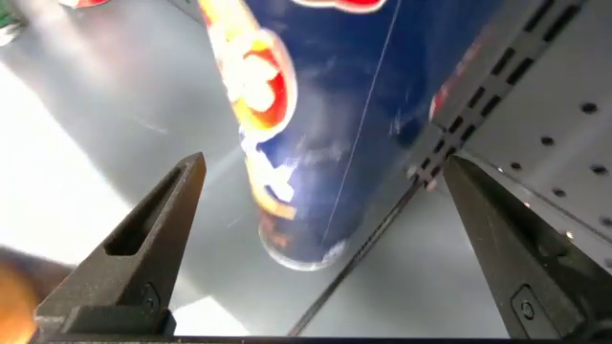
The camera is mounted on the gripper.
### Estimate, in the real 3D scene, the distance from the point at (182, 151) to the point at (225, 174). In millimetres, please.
about 42 millimetres

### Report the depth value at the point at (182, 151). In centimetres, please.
about 25.1 centimetres

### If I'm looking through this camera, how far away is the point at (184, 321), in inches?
about 7.7 inches

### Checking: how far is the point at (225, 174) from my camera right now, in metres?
about 0.242 metres

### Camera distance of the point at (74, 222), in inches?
about 8.5 inches

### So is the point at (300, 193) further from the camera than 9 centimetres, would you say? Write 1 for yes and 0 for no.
1

